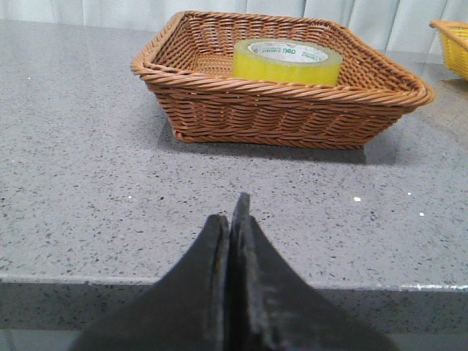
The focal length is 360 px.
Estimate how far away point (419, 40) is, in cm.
76.6
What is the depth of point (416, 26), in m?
0.75
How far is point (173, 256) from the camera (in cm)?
19.6
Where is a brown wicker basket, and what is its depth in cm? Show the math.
Pixel: (278, 110)
Edge pixels: (135, 74), (431, 87)
Size in pixels = sqrt((431 - 135)^2 + (87 - 74)^2) = 296 px
True size ≈ 23.1 cm
Depth = focal length * true size / size in pixels = 360 * 23.1 / 296 = 28.1 cm
